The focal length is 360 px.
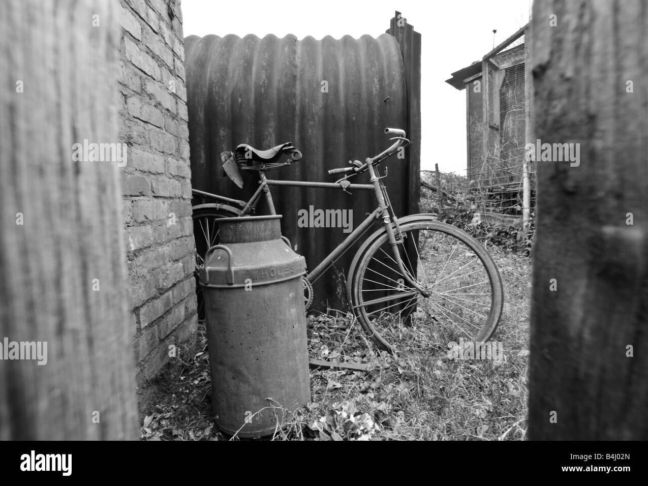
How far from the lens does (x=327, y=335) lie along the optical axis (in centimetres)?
289

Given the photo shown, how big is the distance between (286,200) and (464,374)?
1.96m

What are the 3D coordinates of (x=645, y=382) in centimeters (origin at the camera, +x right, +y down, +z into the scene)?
(35, 15, 40)

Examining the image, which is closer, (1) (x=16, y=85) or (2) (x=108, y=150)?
(1) (x=16, y=85)

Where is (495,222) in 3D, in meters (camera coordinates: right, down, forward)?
(3.10, -0.37, 6.53)

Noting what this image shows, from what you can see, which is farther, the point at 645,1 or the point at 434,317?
the point at 434,317

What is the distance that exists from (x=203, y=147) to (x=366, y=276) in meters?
1.87

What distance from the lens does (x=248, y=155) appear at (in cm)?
269

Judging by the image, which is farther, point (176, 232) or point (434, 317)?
point (434, 317)

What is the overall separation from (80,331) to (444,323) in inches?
114

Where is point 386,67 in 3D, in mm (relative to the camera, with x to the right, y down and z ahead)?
(548, -1552, 3203)

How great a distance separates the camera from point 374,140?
320 cm

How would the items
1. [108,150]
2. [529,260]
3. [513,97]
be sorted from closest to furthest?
[108,150] → [529,260] → [513,97]

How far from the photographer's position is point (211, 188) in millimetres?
3277

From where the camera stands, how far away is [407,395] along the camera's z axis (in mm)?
2067

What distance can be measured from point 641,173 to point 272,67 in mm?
3313

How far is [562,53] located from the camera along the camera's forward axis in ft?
1.48

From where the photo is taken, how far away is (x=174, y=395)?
2.12 metres

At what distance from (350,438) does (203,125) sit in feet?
9.03

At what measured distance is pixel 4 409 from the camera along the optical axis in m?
0.33

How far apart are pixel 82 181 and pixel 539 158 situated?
62 cm

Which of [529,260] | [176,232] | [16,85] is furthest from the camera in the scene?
[529,260]

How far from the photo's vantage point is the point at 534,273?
544 millimetres
